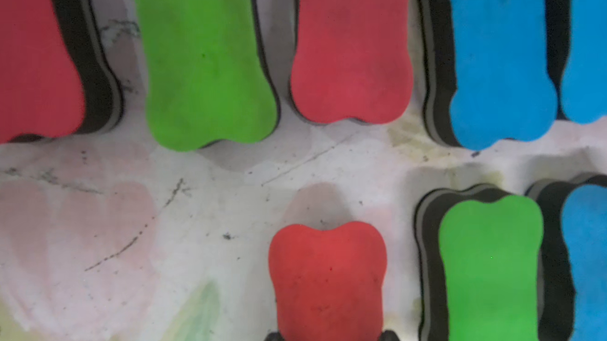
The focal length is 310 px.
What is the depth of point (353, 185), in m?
0.119
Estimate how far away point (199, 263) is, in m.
0.116
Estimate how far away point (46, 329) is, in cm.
11.4
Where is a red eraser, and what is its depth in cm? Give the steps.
Location: (352, 68)
Edge pixels: (298, 14), (407, 14)
Span in the image = 407 - 298 = 109 px
Actual span ~ 3.3 cm
Depth = focal length * actual span / span in the image = 310 * 3.3 / 109 = 9.4 cm
